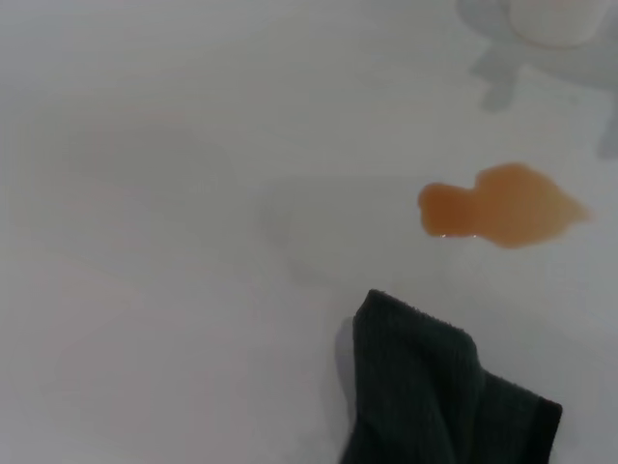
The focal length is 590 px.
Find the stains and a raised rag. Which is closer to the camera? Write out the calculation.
Stains: pixel (507, 206), depth ≈ 29.4 cm
Raised rag: pixel (426, 396), depth ≈ 22.2 cm
Comparison: 22.2 < 29.4
Closer to the camera: raised rag
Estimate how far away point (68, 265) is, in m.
0.28
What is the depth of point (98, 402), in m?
0.24
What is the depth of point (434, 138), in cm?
32.2
